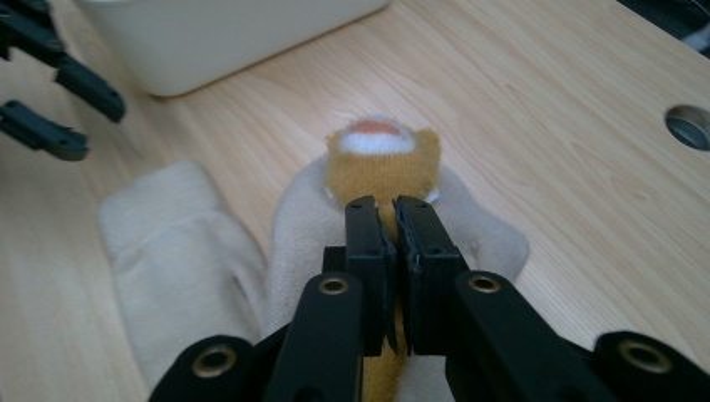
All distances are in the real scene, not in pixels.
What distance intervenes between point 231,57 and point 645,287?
35.4 centimetres

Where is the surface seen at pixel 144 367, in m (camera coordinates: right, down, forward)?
(-0.124, 0.099, 0.214)

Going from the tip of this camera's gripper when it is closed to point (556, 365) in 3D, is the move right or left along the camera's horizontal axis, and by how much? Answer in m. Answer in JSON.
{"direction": "right", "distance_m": 0.019}

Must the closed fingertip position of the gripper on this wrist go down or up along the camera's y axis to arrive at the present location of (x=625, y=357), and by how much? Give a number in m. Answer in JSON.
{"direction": "down", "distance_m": 0.017}

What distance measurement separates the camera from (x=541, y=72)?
1.085 ft

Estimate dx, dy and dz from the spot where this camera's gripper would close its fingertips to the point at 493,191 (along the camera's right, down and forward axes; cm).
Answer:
(9.6, -1.3, 16.2)

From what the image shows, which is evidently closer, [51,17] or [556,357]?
[556,357]

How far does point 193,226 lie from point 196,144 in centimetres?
7.4

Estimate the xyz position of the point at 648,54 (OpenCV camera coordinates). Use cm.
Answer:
(28.0, -13.9, 34.4)

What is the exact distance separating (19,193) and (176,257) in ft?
0.448

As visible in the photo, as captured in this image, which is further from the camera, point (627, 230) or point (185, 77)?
point (185, 77)

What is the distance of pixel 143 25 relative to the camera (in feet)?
0.793

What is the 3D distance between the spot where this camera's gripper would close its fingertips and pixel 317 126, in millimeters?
202

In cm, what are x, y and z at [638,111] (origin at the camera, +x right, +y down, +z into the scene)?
(24.6, -7.7, 31.2)

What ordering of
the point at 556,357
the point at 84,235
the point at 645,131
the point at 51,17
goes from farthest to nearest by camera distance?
the point at 645,131 > the point at 84,235 > the point at 51,17 > the point at 556,357

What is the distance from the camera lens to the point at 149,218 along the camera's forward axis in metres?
0.249

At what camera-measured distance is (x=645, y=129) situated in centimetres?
30.4

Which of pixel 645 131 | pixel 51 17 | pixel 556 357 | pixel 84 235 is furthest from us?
pixel 645 131

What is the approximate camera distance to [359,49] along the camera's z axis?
0.341 m

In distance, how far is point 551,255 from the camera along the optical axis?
0.828 ft

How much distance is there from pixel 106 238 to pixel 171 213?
0.047 meters

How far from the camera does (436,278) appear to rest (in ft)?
0.247

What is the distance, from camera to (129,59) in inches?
10.51

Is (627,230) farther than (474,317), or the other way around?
(627,230)

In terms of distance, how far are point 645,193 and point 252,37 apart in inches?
13.19

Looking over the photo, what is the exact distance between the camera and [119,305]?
0.755 feet

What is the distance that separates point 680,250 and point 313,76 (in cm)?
31.2
